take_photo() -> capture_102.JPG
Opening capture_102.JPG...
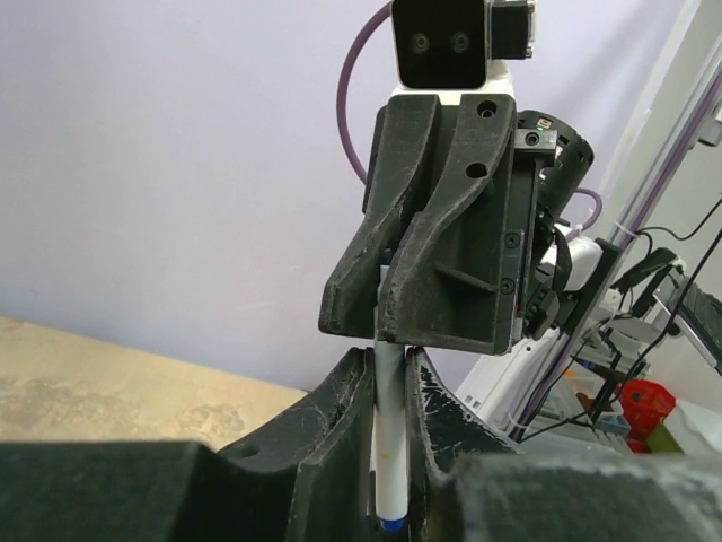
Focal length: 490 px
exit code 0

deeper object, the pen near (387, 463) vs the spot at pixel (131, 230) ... The spot at pixel (131, 230)
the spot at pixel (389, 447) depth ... 13.7 cm
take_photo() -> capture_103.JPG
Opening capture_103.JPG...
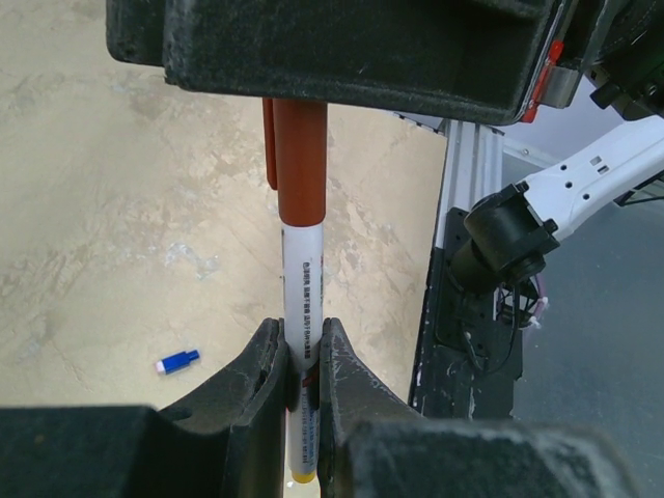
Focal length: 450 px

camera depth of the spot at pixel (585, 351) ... 55.6 cm
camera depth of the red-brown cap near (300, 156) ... 9.5 cm
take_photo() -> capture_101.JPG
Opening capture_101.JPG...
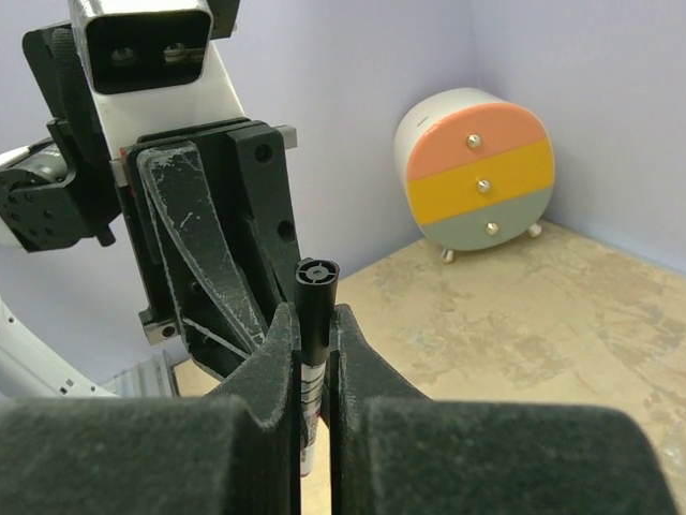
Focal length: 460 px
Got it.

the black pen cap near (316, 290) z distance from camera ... 12.2 cm
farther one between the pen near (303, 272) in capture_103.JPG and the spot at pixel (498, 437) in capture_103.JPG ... The pen near (303, 272) in capture_103.JPG
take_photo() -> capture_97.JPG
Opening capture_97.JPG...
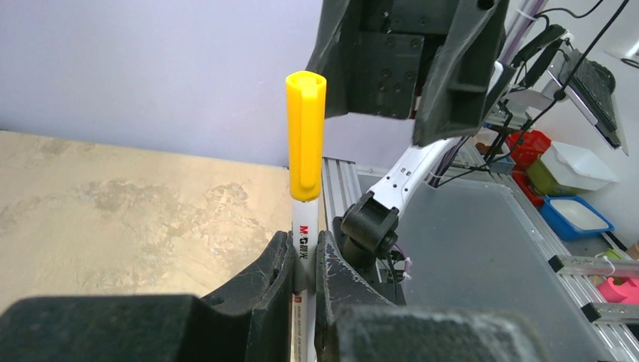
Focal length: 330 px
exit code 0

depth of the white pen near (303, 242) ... 12.1 cm
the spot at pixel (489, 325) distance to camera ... 3.4 cm
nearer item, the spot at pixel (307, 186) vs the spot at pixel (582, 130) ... The spot at pixel (307, 186)
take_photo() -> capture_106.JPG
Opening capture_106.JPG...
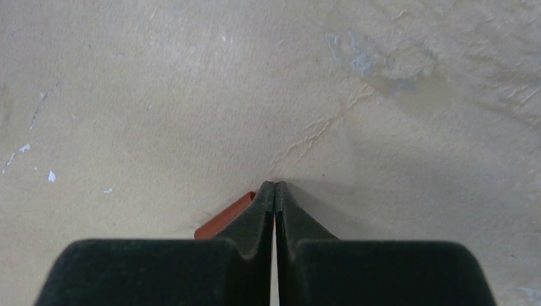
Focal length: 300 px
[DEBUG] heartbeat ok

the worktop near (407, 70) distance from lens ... 12.6 cm
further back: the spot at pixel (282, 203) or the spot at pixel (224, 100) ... The spot at pixel (224, 100)
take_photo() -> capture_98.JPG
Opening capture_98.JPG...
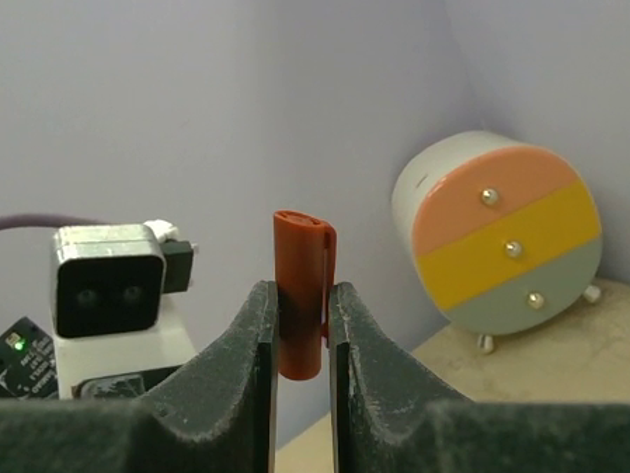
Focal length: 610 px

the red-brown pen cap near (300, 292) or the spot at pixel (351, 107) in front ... The red-brown pen cap near (300, 292)
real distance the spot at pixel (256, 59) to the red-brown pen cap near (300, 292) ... 68.0 cm
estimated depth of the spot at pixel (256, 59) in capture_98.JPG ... 77.6 cm
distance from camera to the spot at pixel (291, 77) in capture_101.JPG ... 74.4 cm
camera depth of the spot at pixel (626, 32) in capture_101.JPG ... 61.2 cm
